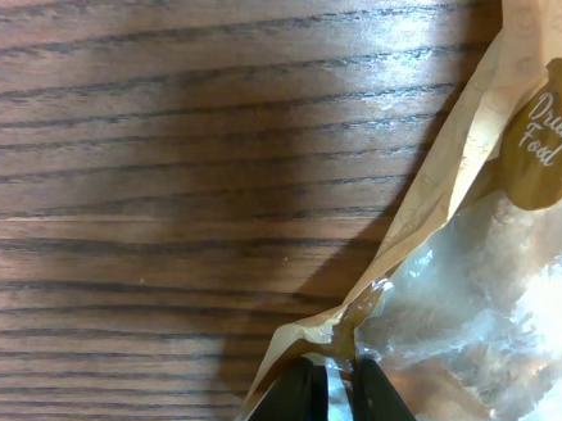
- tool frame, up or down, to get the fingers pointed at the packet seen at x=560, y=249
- Up.
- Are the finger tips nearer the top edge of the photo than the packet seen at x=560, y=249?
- No.
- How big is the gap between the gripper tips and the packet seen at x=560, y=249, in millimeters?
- 59 millimeters.
